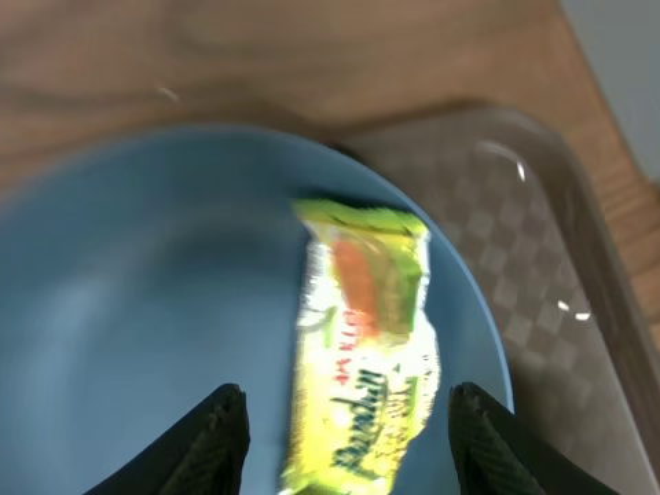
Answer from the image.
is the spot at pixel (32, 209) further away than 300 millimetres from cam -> No
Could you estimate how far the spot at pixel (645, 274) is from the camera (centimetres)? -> 21.9 centimetres
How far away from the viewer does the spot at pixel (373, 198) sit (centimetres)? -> 16.6 centimetres
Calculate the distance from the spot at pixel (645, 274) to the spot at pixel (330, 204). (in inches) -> 6.6 inches
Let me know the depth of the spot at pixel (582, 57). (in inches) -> 9.4 inches
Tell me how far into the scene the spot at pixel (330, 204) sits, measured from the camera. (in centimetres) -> 17.6 centimetres
